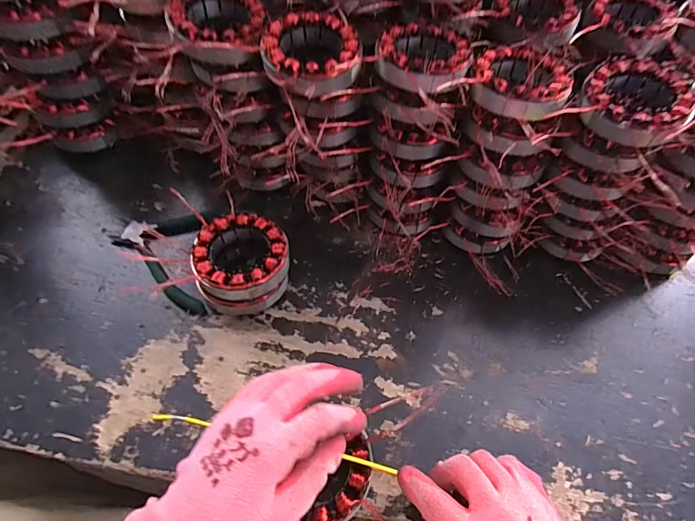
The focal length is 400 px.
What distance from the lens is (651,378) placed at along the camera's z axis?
0.373 metres

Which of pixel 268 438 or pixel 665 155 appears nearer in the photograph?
pixel 268 438

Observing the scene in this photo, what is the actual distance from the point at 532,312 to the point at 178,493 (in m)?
0.355

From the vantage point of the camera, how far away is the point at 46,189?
51.1cm

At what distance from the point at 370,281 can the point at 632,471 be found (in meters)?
0.297

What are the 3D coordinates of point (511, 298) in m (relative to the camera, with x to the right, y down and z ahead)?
(0.182, 0.042, 0.426)

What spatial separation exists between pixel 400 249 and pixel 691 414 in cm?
32.8

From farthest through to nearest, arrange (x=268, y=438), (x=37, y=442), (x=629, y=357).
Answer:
(x=629, y=357), (x=37, y=442), (x=268, y=438)

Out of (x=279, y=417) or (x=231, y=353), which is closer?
(x=279, y=417)

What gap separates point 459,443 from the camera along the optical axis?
1.118ft

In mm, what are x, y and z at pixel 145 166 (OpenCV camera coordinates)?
(-244, -113, 518)

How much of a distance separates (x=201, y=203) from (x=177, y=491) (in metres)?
0.342

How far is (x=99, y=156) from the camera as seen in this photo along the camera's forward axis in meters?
0.531

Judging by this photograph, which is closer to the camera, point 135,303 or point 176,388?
point 176,388

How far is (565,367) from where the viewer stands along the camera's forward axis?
1.252 feet

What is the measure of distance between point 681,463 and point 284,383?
35.7 cm

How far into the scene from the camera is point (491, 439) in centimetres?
34.3

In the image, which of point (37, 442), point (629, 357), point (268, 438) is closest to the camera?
point (268, 438)

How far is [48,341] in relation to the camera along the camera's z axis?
1.305 ft

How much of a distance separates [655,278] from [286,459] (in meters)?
0.457

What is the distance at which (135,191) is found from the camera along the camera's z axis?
0.509 meters

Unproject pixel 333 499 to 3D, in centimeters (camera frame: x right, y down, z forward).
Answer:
(-1.0, 17.9, 29.7)

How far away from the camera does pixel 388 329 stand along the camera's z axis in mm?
408
